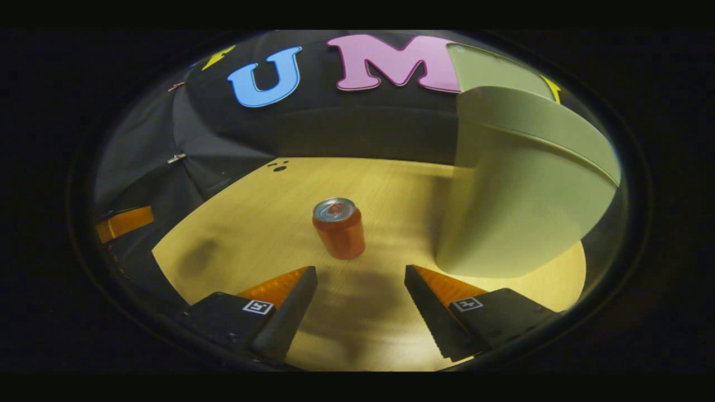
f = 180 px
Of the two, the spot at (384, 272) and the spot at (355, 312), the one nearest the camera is the spot at (355, 312).
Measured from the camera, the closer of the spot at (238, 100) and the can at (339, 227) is the can at (339, 227).
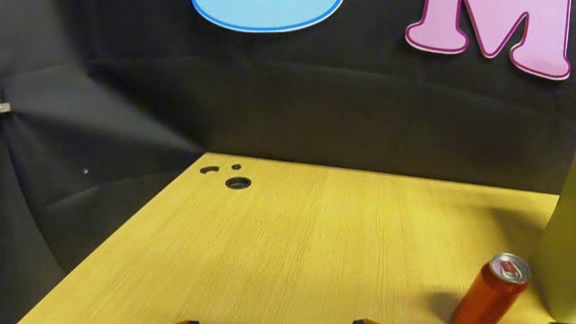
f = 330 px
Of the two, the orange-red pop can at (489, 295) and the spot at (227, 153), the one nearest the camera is the orange-red pop can at (489, 295).
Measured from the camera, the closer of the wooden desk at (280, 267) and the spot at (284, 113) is the wooden desk at (280, 267).
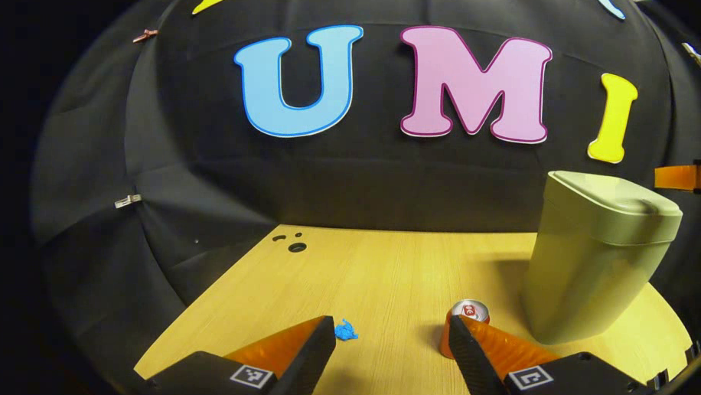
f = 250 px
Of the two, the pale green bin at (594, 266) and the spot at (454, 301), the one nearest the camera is the pale green bin at (594, 266).
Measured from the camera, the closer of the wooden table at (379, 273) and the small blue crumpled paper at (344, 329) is the small blue crumpled paper.
